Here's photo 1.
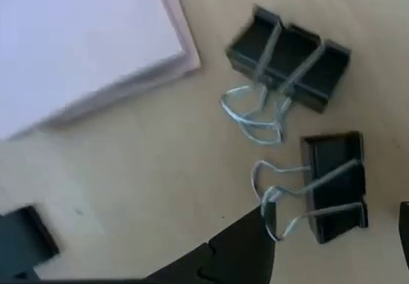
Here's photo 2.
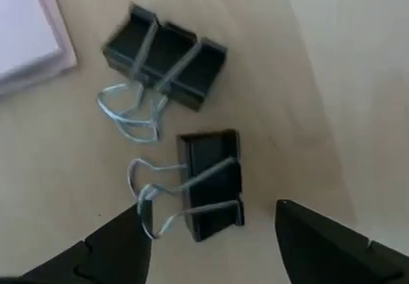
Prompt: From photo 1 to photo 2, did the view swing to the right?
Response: yes

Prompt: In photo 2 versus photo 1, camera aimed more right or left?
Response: right

